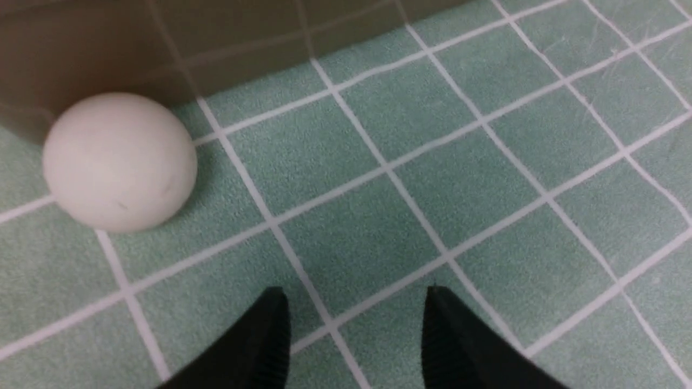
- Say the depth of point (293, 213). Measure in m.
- Roughly 0.166 meters
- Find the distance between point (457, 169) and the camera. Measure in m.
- Roughly 0.186 meters
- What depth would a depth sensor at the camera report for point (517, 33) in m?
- Roughly 0.226 meters
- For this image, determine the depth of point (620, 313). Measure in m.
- Roughly 0.171 meters
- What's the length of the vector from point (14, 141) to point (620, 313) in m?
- Roughly 0.212 meters
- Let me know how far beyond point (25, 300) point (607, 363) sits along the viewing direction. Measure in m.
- Roughly 0.023 meters
